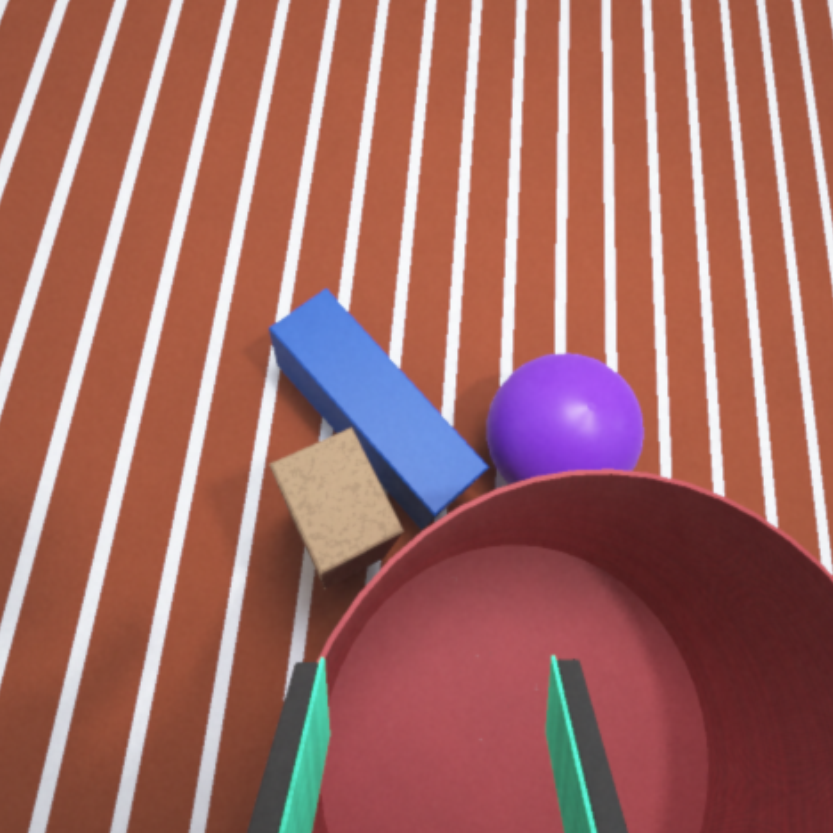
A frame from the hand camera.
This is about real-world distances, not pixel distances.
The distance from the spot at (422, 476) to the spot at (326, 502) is 6.4 cm.
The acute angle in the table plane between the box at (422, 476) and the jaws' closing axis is 48°.
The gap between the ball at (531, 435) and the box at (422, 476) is 0.7 cm.
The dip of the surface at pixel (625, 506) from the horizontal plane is 88°.
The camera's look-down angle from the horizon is 71°.
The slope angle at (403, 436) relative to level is 0°.
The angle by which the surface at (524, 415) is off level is 47°.
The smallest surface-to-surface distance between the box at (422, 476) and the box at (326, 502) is 1.1 cm.
